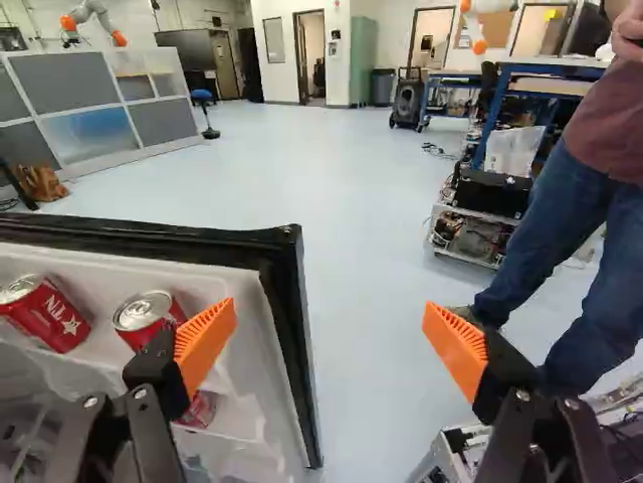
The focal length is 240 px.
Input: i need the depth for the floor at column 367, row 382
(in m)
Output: 0.86 m
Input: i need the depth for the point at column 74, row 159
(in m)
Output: 2.57 m
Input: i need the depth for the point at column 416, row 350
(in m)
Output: 0.97 m
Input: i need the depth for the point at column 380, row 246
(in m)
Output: 1.55 m
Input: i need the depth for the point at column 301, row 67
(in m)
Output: 6.25 m
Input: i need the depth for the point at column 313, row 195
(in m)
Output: 2.16 m
